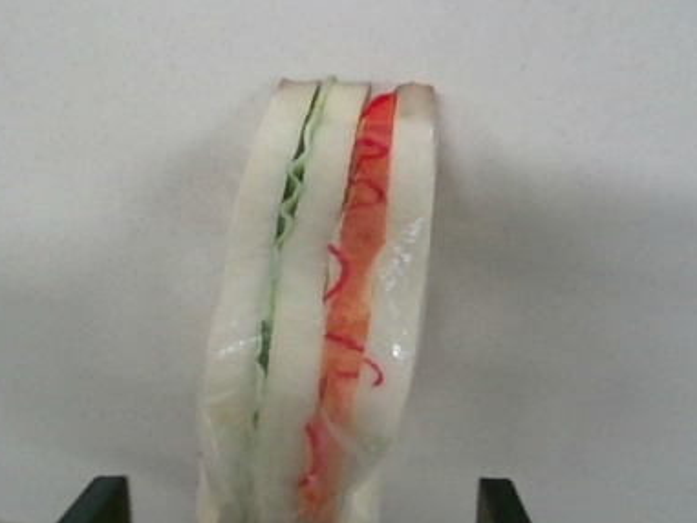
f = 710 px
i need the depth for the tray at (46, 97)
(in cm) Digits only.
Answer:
21.5
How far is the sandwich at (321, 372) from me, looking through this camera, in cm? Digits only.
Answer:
15.5
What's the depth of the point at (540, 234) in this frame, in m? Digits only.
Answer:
0.220
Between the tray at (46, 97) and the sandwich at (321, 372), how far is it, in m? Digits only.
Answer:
0.127
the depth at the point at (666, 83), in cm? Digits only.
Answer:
20.4
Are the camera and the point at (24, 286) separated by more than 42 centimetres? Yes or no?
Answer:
no
